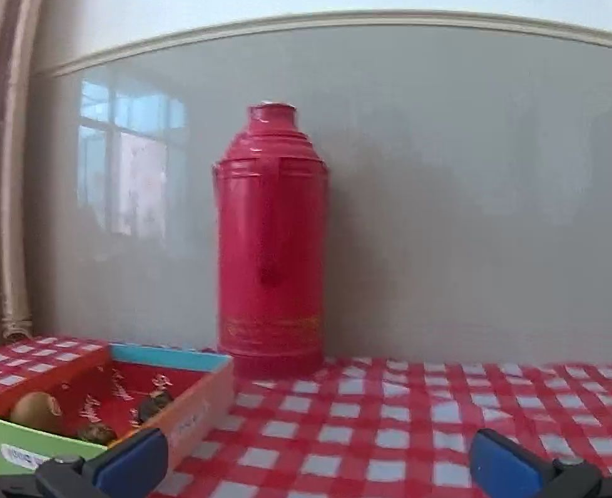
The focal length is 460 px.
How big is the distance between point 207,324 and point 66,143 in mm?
467

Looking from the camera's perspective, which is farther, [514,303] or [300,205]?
[514,303]

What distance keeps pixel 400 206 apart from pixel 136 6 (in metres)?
0.646

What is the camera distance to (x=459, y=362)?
2.201 ft

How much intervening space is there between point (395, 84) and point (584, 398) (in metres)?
0.524

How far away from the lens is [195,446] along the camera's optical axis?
1.271ft

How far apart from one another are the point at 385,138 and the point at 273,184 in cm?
22.9

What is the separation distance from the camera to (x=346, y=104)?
70.4 cm

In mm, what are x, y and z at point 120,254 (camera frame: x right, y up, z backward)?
(-335, -1, -799)

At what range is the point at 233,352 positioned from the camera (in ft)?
1.940

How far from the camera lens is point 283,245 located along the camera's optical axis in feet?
1.882

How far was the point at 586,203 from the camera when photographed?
62.4cm

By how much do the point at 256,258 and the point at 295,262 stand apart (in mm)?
48

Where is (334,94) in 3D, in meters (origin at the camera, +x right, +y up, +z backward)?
(0.043, 0.246, -0.709)

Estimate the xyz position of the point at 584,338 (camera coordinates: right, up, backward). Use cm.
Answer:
(43.6, -12.6, -62.5)

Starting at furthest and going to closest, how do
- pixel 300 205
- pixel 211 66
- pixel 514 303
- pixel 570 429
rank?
pixel 211 66 → pixel 514 303 → pixel 300 205 → pixel 570 429

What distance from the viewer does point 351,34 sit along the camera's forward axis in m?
0.700

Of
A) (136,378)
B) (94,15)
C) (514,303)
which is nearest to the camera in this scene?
(136,378)

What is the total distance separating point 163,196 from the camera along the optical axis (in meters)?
0.776

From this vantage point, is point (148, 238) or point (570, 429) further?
point (148, 238)

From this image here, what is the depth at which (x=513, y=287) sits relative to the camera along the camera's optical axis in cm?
65.2

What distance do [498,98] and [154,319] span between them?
67.6cm

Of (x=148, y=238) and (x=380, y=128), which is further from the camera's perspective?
(x=148, y=238)
